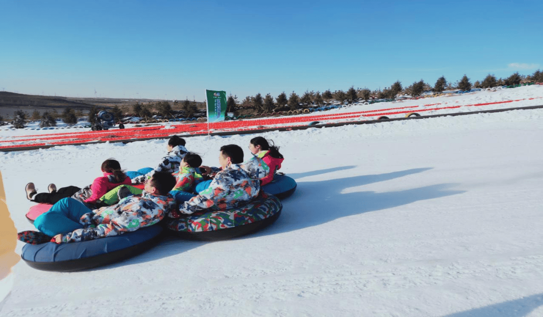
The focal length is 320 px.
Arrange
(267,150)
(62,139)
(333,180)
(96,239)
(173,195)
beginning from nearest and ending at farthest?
1. (96,239)
2. (173,195)
3. (267,150)
4. (333,180)
5. (62,139)

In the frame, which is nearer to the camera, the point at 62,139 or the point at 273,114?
the point at 62,139

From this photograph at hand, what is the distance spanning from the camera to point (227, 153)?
414 cm

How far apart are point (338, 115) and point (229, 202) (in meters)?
20.8

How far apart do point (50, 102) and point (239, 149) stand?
88183mm

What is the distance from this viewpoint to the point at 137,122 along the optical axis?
29.3m

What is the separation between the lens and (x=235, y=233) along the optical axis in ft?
12.4

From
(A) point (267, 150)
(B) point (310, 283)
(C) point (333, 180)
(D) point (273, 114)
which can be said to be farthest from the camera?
(D) point (273, 114)

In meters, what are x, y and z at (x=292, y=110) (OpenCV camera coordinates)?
(2.08, -4.62, 31.55)

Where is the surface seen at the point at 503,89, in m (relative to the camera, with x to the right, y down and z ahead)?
(21.11, -6.26, 29.58)

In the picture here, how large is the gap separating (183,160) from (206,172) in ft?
3.26

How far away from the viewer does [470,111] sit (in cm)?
1633

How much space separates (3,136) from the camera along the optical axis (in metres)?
21.6

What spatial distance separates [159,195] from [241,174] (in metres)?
0.99

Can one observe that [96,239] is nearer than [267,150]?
Yes

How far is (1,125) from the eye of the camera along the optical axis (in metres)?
29.6

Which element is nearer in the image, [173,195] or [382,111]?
[173,195]

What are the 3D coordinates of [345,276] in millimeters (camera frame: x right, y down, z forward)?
(653, 1043, 2857)

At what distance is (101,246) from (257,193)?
5.94ft

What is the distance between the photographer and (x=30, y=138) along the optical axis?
19.9m

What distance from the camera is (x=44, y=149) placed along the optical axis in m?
12.3

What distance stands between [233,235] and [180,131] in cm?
1626

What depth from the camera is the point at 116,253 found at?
3363 millimetres
